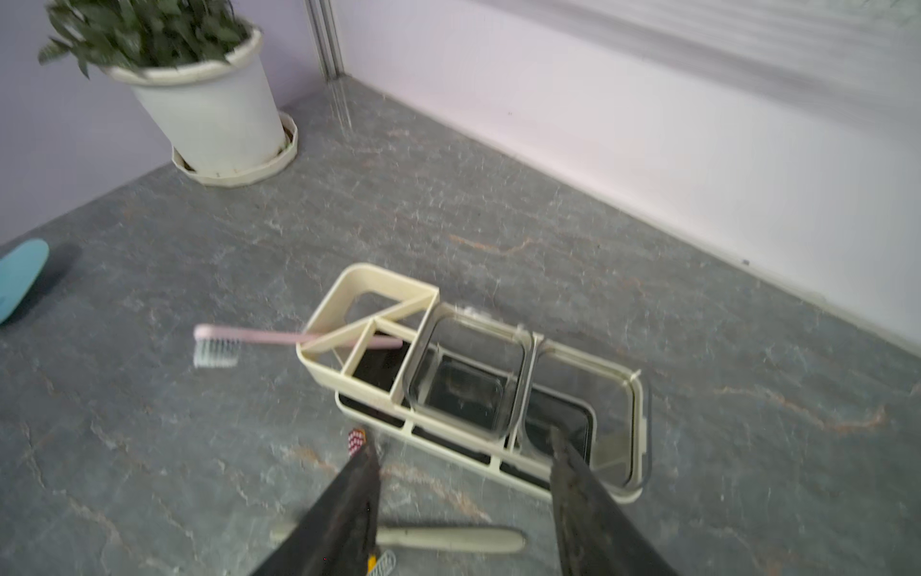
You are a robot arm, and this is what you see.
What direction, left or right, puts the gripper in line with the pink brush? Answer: left
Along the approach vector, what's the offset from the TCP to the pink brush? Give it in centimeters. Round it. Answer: 7cm
